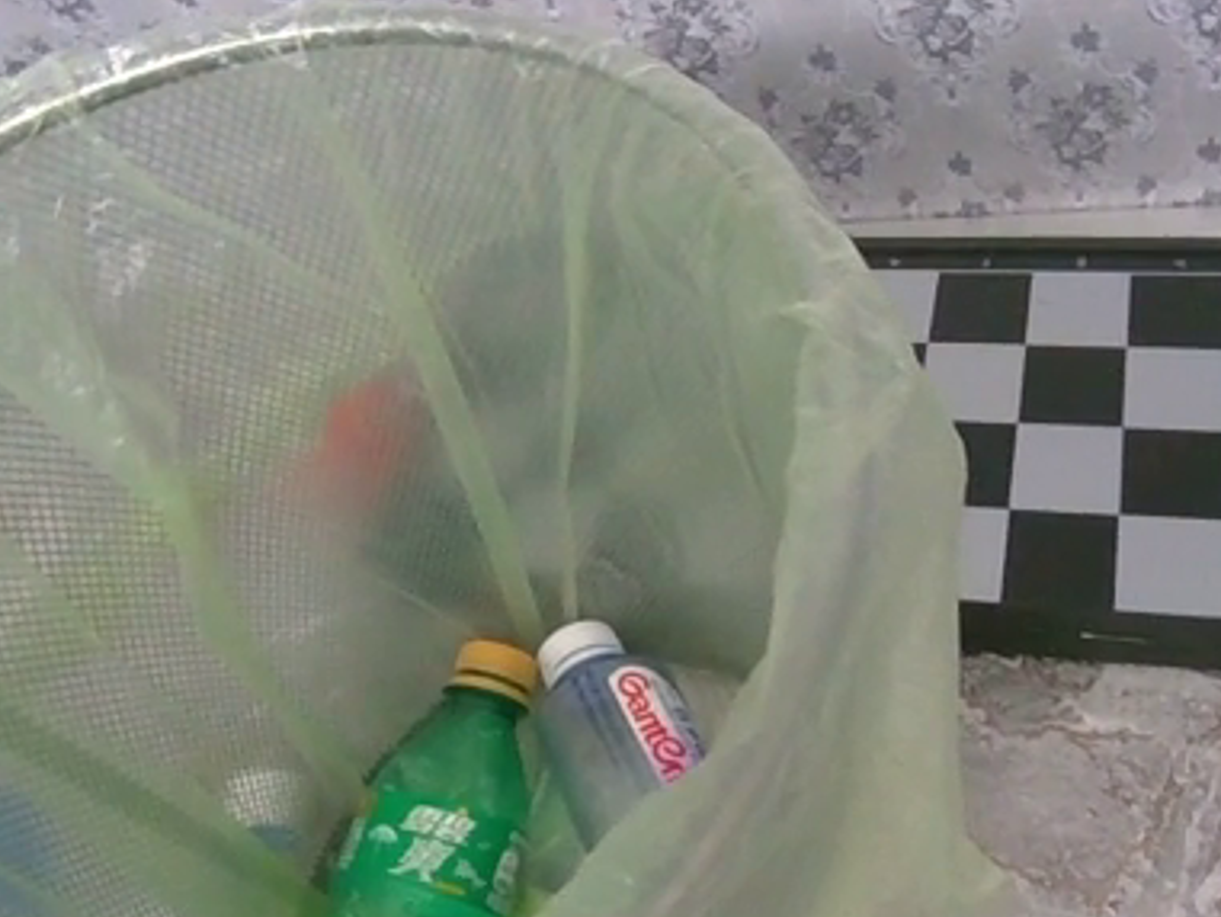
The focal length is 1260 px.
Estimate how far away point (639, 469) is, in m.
0.38
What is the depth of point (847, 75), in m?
0.57
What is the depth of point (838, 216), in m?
0.65
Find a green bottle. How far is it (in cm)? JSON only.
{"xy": [424, 886], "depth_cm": 41.0}
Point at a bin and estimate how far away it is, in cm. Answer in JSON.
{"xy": [209, 376], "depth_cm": 34.2}
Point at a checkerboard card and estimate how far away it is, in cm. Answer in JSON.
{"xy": [1107, 373], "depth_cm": 49.2}
